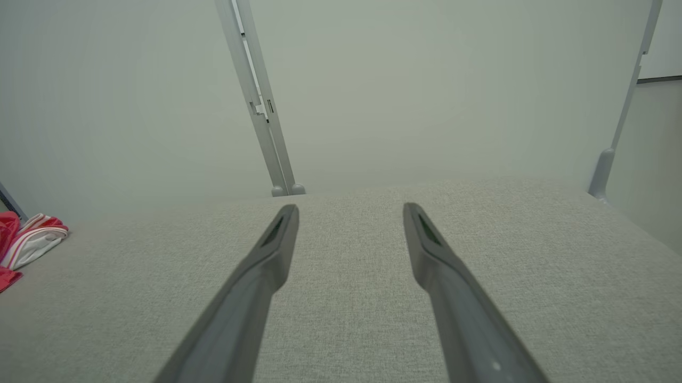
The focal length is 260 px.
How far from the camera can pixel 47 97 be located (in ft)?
2.432

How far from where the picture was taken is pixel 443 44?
636 millimetres

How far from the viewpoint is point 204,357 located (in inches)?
2.09

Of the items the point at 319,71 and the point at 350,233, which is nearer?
the point at 350,233

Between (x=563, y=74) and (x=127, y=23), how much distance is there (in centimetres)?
112.6

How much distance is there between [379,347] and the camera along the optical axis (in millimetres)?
215

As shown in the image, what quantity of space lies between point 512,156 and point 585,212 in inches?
19.03

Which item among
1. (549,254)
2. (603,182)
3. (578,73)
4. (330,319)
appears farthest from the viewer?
(603,182)

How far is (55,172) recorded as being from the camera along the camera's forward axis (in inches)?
33.96

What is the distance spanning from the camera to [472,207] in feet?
1.211

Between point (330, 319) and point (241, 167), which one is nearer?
point (330, 319)

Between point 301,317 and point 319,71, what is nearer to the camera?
point 301,317

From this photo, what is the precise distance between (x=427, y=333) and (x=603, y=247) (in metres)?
0.228

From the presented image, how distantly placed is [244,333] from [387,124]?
726 millimetres

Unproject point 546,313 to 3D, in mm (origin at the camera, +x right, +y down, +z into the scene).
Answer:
(177, 104, 219)

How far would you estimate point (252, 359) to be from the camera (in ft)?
0.213

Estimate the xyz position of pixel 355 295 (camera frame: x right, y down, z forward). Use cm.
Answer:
(1.5, 10.3, 26.1)

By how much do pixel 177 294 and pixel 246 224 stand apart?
0.452 ft

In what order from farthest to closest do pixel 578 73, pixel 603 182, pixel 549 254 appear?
pixel 603 182, pixel 578 73, pixel 549 254

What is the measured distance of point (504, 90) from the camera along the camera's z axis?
0.678 meters

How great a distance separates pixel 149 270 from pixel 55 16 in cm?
81.4

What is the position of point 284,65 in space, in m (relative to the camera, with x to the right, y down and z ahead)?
(-0.144, -0.329, 0.677)

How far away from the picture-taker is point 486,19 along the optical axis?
0.606 metres
